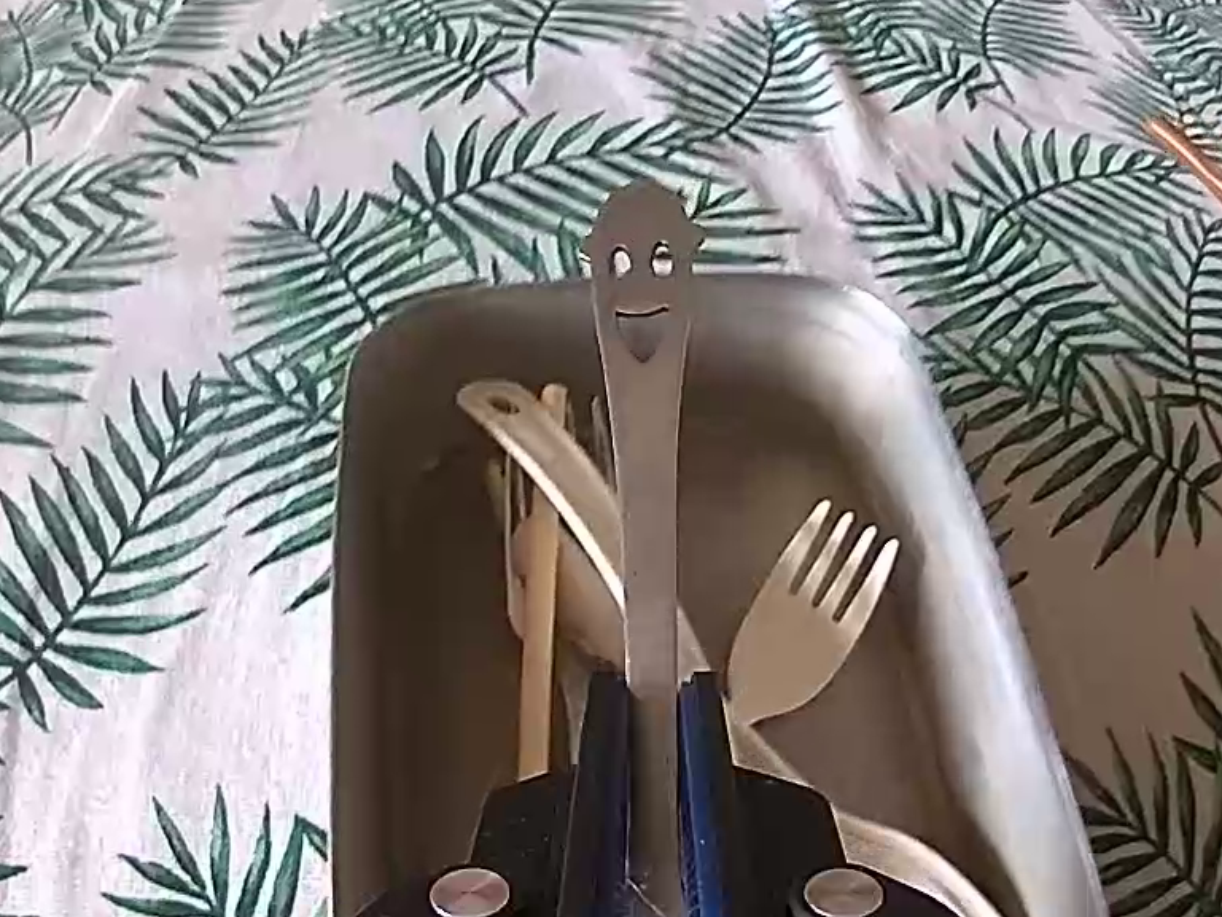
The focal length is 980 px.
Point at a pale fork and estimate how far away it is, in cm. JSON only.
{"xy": [818, 594], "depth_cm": 21.6}
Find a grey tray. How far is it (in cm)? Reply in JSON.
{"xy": [810, 400], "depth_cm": 24.0}
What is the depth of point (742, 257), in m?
0.31
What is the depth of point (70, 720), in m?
0.20
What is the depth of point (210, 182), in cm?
31.9
